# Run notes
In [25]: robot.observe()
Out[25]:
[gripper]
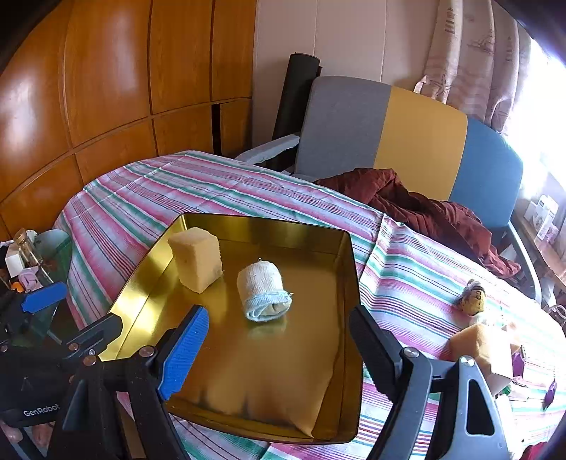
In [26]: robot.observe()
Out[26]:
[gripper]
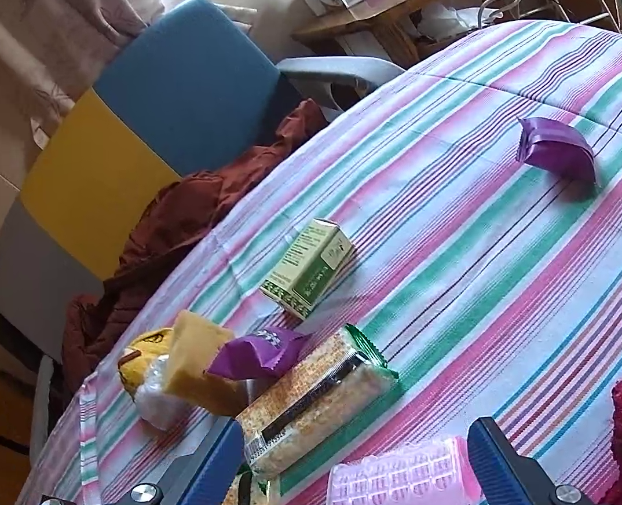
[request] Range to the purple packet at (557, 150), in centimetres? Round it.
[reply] Around 19 cm
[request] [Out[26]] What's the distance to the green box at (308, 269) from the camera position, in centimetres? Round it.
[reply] Around 26 cm
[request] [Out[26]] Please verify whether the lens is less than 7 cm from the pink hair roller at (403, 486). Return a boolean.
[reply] False
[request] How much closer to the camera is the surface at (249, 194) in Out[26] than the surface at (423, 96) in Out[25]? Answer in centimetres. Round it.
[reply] 16 cm
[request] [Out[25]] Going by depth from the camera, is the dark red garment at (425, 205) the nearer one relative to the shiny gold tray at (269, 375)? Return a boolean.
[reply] False
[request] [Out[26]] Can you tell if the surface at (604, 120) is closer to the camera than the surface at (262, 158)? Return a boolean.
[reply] True
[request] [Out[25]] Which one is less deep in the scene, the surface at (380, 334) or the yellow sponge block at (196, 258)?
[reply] The surface at (380, 334)
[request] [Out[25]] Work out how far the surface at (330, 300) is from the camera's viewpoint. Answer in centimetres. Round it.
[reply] Around 28 cm
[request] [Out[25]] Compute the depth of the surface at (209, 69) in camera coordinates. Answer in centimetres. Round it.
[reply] Around 82 cm
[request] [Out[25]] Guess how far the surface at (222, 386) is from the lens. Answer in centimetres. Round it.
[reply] Around 19 cm
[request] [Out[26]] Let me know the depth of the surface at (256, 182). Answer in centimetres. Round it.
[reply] Around 52 cm
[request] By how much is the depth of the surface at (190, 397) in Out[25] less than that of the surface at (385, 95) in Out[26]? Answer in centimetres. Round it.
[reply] 24 cm
